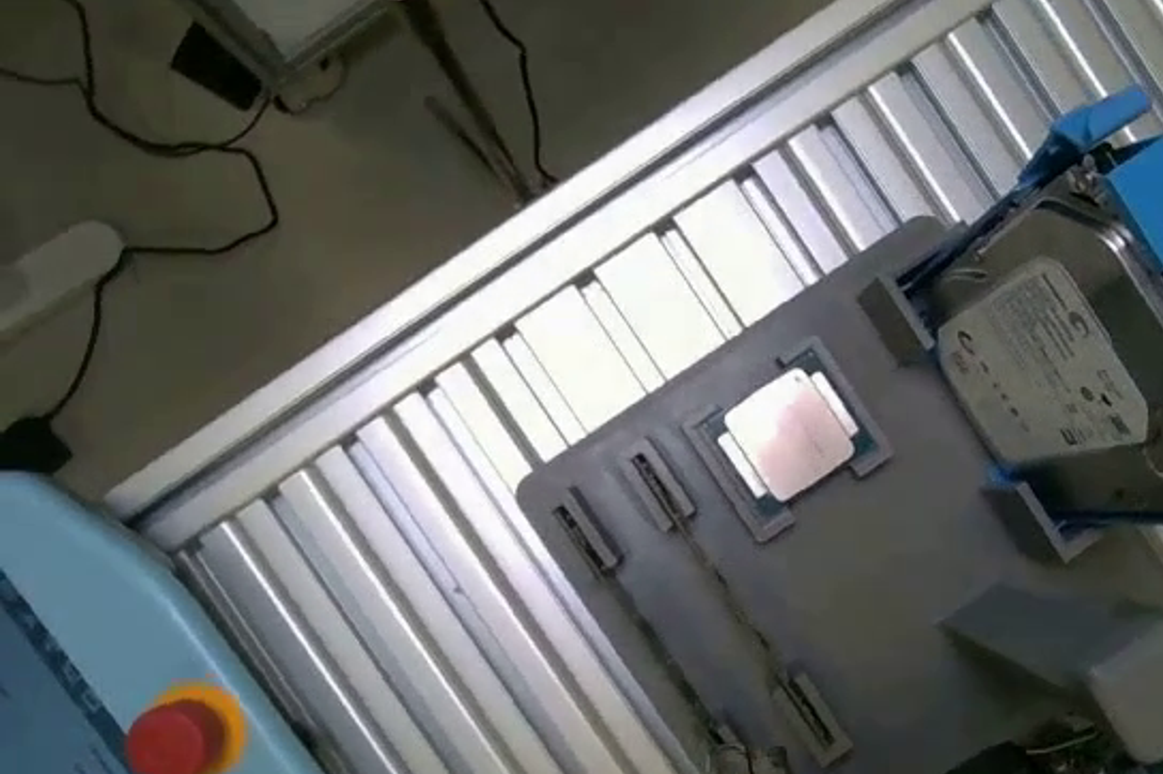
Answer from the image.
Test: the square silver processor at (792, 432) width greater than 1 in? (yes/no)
Yes

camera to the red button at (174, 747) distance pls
~11.6 in

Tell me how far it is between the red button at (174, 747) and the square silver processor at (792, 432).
~9.9 in

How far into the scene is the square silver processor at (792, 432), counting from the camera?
~13.0 in

